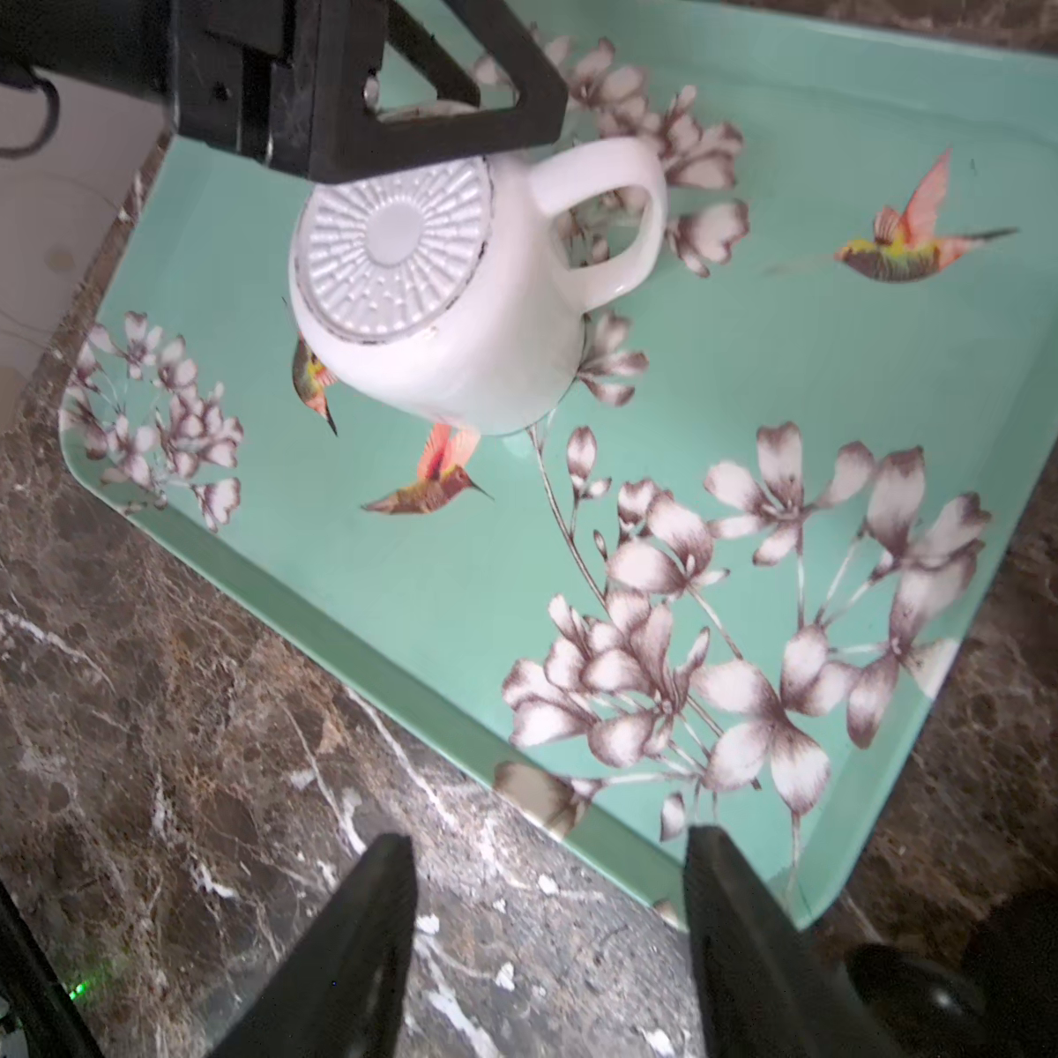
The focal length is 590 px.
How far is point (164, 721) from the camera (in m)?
0.315
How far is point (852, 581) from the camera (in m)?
0.214
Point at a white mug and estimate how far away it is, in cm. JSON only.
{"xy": [442, 299], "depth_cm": 17.7}
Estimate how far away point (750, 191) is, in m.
0.243
